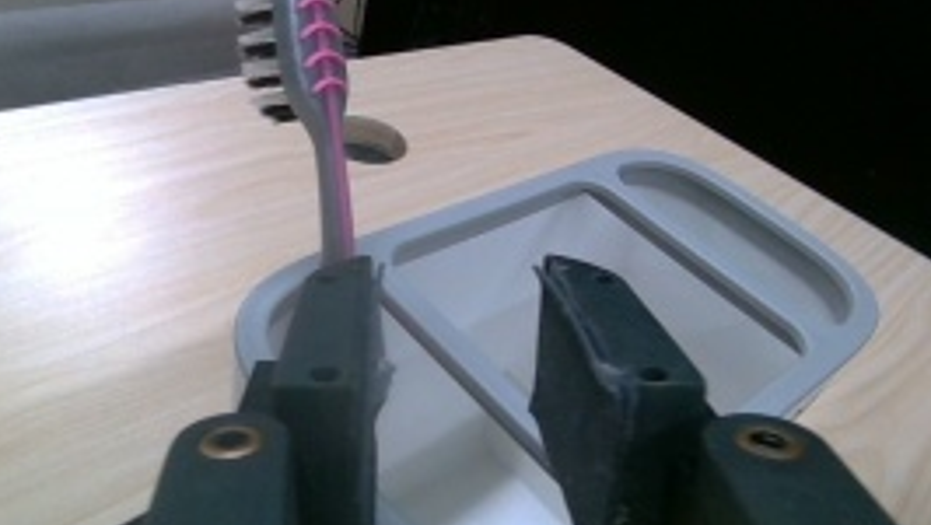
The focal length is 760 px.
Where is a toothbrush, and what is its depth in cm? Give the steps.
Location: (295, 68)
Opposite edges: (262, 109), (345, 97)
Apparent span = sqrt((345 - 262)^2 + (109 - 97)^2) = 84 px
Actual span ≈ 1.4 cm
Distance = focal length * actual span / apparent span = 760 * 1.4 / 84 = 12.7 cm
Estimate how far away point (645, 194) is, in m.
0.212
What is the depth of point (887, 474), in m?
0.299
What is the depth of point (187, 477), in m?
0.064
